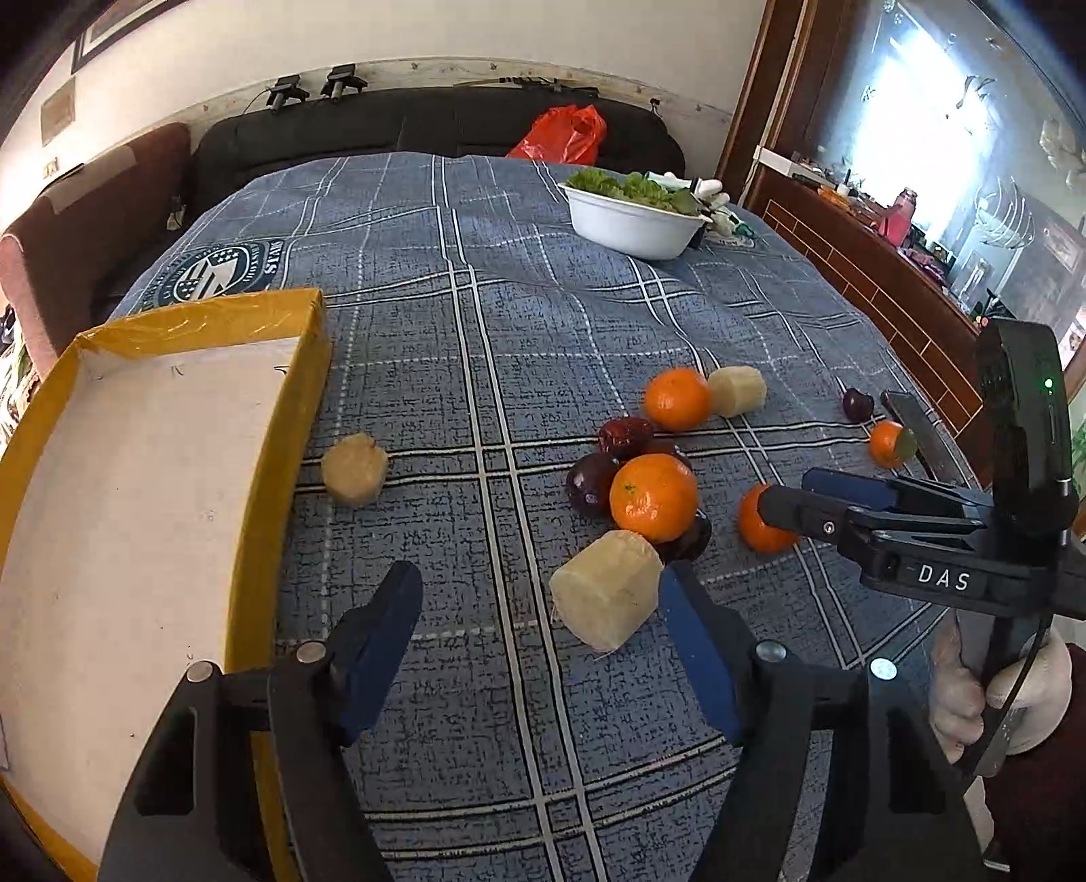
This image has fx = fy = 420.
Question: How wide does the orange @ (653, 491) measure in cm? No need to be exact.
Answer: Somewhere near 3 cm.

